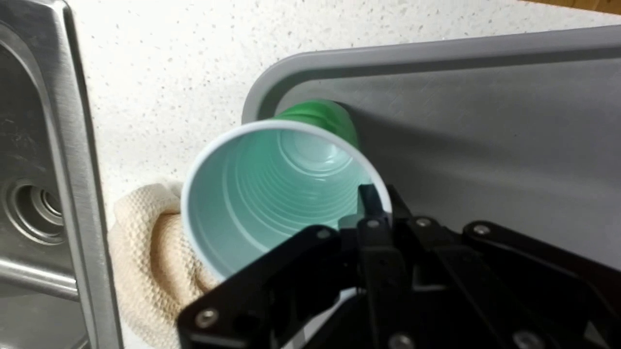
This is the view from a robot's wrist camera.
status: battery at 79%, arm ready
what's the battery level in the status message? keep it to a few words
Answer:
79%
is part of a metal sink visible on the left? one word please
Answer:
yes
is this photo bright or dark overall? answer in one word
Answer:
bright
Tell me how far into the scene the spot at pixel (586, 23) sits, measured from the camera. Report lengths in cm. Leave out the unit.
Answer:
21.4
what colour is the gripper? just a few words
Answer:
it's black
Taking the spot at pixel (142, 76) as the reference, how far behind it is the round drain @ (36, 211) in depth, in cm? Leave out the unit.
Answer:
29.7
